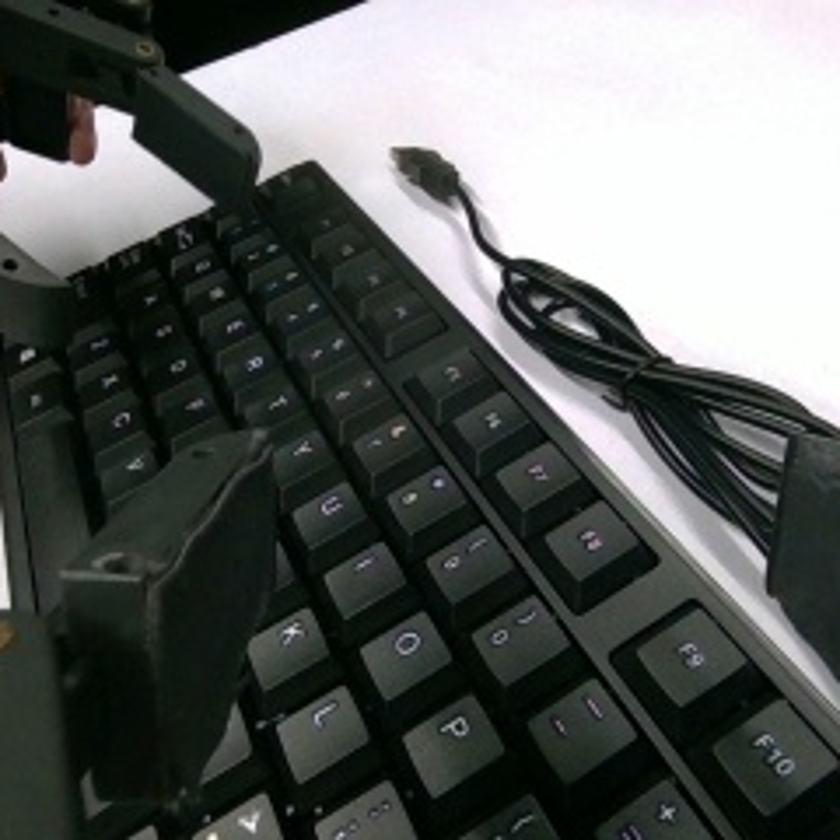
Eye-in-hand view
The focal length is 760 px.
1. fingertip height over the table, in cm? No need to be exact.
around 6 cm
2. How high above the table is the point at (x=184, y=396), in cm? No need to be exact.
around 2 cm
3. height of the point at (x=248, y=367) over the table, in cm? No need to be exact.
around 2 cm
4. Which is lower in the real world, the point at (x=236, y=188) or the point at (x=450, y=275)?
the point at (x=450, y=275)
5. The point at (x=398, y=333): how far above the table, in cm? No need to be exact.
around 2 cm
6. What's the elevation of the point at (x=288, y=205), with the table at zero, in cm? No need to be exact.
around 2 cm
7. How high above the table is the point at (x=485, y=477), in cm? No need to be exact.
around 2 cm
